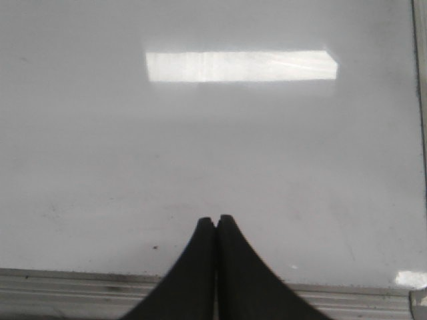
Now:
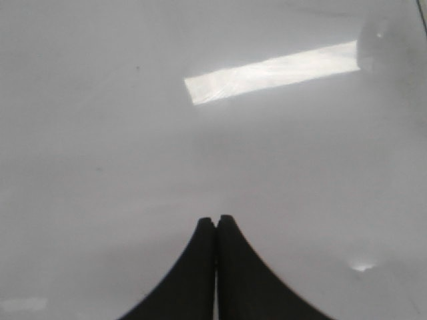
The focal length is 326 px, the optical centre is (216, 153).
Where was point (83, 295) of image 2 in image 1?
out of view
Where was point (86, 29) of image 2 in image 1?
out of view
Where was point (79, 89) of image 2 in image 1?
out of view
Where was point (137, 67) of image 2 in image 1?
out of view
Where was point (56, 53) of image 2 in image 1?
out of view
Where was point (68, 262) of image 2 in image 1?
out of view
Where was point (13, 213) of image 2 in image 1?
out of view
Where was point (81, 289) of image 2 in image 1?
out of view
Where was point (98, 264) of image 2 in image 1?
[3, 171]
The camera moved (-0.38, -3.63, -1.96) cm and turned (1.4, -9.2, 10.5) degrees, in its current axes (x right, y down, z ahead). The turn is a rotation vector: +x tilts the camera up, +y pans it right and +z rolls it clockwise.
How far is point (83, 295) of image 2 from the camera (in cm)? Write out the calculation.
Match in image 1: out of view, so can't triangulate
Estimated depth ≈ 19.1 cm
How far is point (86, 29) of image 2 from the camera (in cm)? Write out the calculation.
Match in image 1: out of view, so can't triangulate
Estimated depth ≈ 22.6 cm
